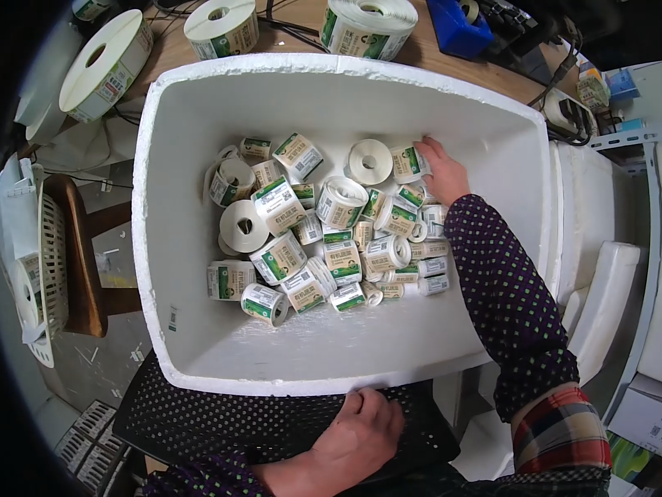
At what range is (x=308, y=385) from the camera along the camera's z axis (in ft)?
0.909

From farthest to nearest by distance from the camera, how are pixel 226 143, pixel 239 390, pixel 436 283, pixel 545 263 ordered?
pixel 436 283 → pixel 226 143 → pixel 545 263 → pixel 239 390

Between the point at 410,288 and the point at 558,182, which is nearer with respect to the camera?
the point at 558,182

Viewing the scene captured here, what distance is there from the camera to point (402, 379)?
28.8 centimetres

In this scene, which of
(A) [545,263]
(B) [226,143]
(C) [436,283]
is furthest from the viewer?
(C) [436,283]

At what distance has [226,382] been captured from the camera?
26.4cm

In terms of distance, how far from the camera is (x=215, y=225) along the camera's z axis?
17.76 inches

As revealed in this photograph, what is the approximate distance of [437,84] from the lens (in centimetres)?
24.0

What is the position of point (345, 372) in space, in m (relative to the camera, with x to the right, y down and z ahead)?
(0.012, 0.154, 0.289)

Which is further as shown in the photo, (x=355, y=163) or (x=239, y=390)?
(x=355, y=163)

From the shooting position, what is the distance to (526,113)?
25.9 centimetres

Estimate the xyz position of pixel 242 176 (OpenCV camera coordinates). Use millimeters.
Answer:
(-168, -131, 443)

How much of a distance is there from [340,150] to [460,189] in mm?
258

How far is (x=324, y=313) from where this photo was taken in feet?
1.616

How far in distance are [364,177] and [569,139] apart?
1.327 ft

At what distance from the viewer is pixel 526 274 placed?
237mm

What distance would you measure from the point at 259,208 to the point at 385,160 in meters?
0.259

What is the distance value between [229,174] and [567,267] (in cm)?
64.8

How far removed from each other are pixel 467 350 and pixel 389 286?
255mm

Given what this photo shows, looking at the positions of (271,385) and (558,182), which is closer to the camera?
(271,385)

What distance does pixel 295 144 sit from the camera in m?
0.433

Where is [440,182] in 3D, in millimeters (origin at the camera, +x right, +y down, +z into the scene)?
(184, -114, 395)

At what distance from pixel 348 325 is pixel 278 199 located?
24.0 centimetres
